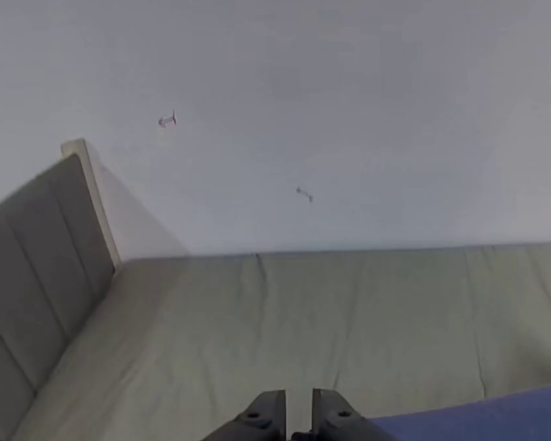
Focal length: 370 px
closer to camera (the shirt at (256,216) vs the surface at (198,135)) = Not in this picture
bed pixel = (279,335)
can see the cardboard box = No
